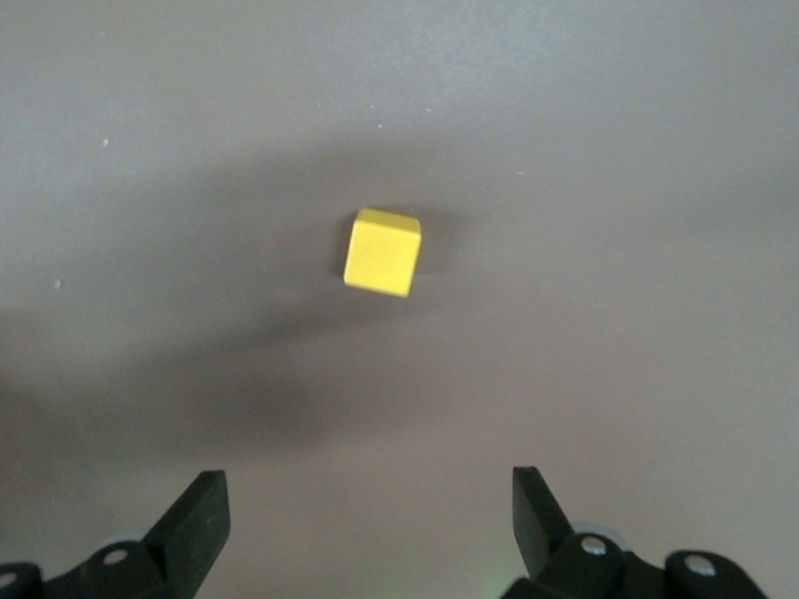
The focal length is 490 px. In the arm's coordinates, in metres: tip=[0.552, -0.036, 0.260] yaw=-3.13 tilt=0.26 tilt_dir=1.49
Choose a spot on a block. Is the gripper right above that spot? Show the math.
Block: pixel (383, 253)
Going straight down, the gripper lands at: (392, 271)
Offset right in the image ≈ -0.007 m
Offset up in the image ≈ 0.013 m
Image right, in the arm's axes = (cos(yaw), sin(yaw)) = (cos(-3.13), sin(-3.13)) = (-1.000, -0.012)
Image up, in the arm's axes = (-sin(yaw), cos(yaw)) = (0.012, -1.000)
Move = offset right · image right + offset up · image up = -0.007 · (-1.000, -0.012) + 0.013 · (0.012, -1.000) = (0.007, -0.013) m
New position = tip + move = (0.552, -0.036) + (0.007, -0.013) = (0.559, -0.049) m
Length of the move = √(0.007² + (-0.013)²) = 0.015 m
Lined up (within 0.02 m)? 0.015 < 0.02, so yes
